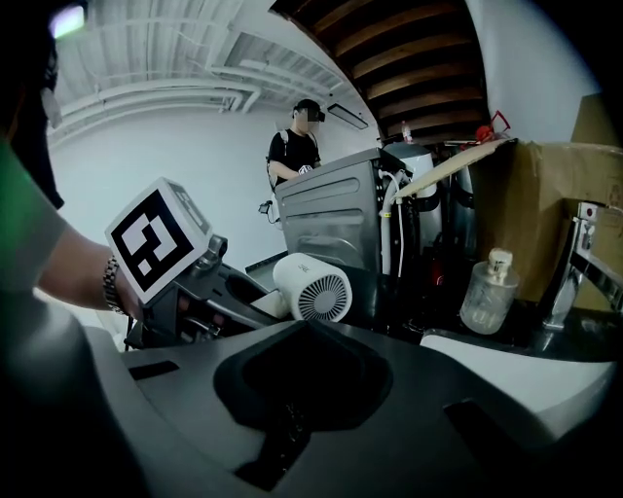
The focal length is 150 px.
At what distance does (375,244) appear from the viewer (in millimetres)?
425

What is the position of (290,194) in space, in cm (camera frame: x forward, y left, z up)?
(63.8, 8.8, 23.3)

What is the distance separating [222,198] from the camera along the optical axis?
5.169 ft

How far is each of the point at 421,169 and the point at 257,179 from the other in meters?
1.830

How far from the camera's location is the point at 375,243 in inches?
16.68

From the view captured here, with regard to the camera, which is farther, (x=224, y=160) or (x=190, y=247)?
(x=224, y=160)

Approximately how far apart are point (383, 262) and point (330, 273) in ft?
1.161

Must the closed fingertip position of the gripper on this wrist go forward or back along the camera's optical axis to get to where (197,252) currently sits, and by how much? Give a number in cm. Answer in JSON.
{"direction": "back", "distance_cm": 2.3}

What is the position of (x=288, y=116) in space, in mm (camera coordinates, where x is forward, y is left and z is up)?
(1962, 356, 2153)

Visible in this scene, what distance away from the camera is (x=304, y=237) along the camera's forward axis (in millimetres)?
668

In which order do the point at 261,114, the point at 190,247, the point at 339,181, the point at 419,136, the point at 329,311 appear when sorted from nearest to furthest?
1. the point at 190,247
2. the point at 329,311
3. the point at 339,181
4. the point at 419,136
5. the point at 261,114

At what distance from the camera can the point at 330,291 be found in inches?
5.81

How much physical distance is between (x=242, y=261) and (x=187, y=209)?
1.898 m

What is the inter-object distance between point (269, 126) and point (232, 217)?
1.468 meters

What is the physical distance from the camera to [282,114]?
6.215 ft

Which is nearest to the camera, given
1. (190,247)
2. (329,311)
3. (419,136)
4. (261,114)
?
(190,247)

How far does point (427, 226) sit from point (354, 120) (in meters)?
2.736

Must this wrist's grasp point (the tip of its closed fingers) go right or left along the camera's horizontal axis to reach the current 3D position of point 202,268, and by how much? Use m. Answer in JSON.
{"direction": "left", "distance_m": 0.089}

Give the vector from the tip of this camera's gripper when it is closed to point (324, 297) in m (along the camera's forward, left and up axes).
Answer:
(0.039, -0.022, 0.000)

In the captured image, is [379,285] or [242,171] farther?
[242,171]

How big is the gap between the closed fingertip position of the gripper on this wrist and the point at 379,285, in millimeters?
217

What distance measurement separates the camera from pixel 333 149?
100.59 inches

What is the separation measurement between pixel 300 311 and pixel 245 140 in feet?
7.427

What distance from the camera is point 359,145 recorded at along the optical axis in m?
3.036

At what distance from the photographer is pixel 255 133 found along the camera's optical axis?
66.69 inches

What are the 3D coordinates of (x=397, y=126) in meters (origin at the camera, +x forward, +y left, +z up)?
(1.369, -1.090, 1.480)

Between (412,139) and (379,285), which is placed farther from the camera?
(412,139)
